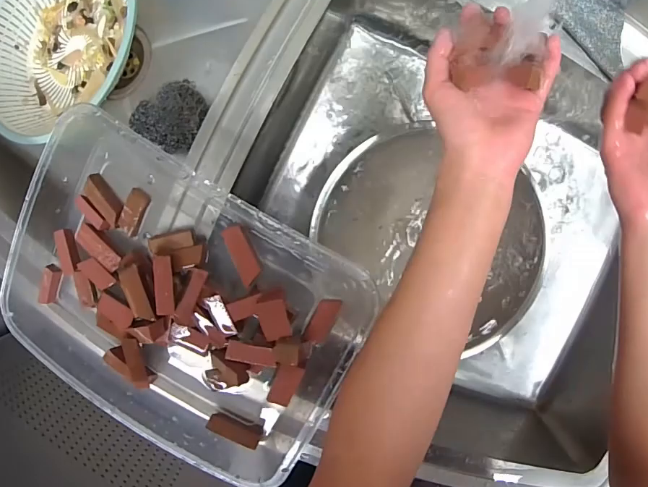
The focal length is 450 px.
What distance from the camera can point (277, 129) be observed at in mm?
578

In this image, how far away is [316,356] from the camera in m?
0.379

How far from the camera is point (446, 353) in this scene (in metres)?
0.274

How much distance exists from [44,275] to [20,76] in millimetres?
398

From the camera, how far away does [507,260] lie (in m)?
0.489

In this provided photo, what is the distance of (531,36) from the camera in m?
0.236

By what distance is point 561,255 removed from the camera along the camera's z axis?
57.6 centimetres

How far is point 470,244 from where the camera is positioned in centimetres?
27.1

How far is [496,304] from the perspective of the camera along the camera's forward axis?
501mm

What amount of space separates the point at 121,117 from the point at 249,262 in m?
0.352

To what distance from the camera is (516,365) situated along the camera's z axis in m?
0.598

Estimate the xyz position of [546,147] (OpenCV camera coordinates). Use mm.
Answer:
(305, -127, 545)

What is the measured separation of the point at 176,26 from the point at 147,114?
13.9 cm

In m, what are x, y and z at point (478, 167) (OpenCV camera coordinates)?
(0.099, -0.048, 0.270)

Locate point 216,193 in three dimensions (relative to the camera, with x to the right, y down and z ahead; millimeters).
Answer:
(-95, -41, 380)
